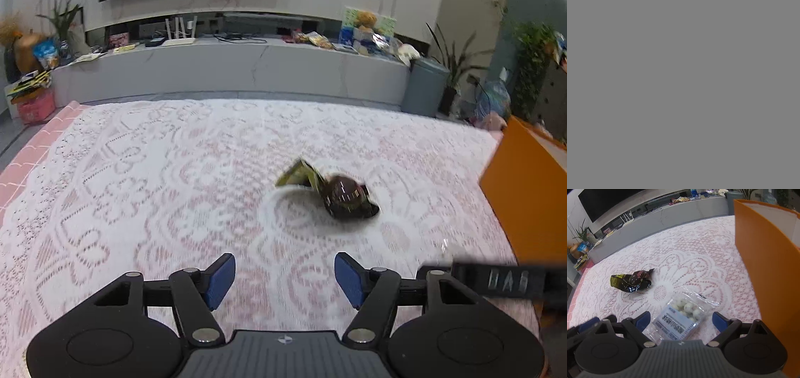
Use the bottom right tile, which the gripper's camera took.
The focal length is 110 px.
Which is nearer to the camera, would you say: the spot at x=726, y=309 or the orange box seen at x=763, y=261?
the orange box seen at x=763, y=261
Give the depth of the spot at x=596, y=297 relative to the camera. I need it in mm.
272 mm
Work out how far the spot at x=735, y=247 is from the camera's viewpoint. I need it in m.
0.230 m
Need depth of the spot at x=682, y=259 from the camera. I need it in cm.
25.1 cm
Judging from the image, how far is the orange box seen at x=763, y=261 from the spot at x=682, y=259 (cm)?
17.9 cm
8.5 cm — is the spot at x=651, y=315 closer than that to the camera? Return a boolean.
false
